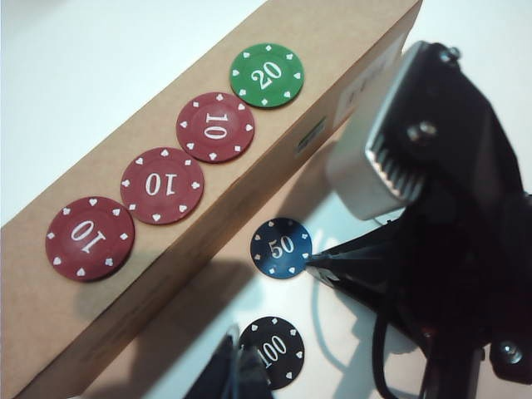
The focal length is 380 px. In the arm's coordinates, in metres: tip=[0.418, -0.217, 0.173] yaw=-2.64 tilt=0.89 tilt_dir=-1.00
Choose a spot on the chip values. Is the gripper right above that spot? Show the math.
Chip values: pixel (217, 126)
Spot straight below the gripper: (272, 352)
Error right in the picture ≈ -0.025 m
Error up in the picture ≈ 0.102 m
Picture right, in the arm's axes = (cos(yaw), sin(yaw)) = (cos(-2.64), sin(-2.64)) = (-0.877, -0.481)
Picture up, in the arm's axes = (-sin(yaw), cos(yaw)) = (0.481, -0.877)
Move = error right × picture right + error up × picture up = -0.025 × (-0.877, -0.481) + 0.102 × (0.481, -0.877) = (0.071, -0.077) m
Goal = tip + move = (0.418, -0.217) + (0.071, -0.077) = (0.489, -0.294) m
Distance to move = √(0.071² + (-0.077)²) = 0.105 m
Lined up (within 0.02 m)? 0.105 ≥ 0.02, so no
